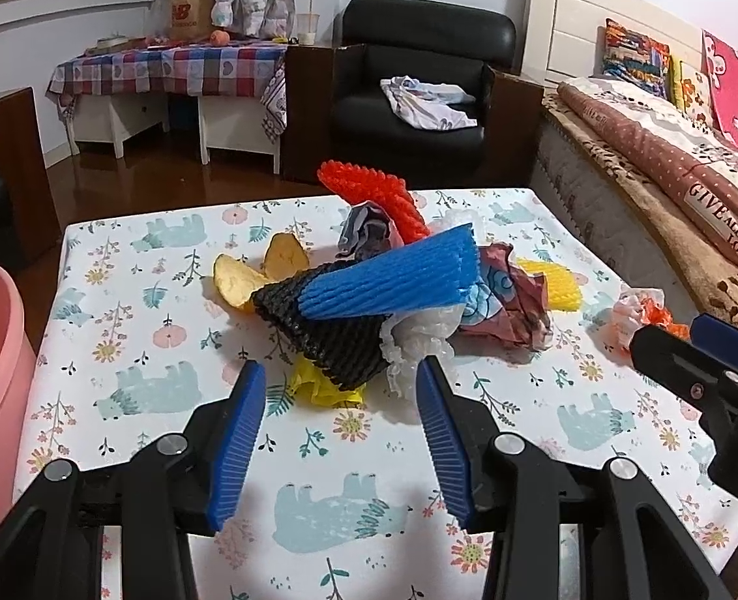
Q1. Where in the image can you see the checked cloth? Not visible? Then just say "n/a".
A1. (169, 63)

Q2. Report the depth value at the floral cloth at pixel (339, 519). Report lengths in inches. Digits only. Not visible? Then just say "n/a".
A2. 6.7

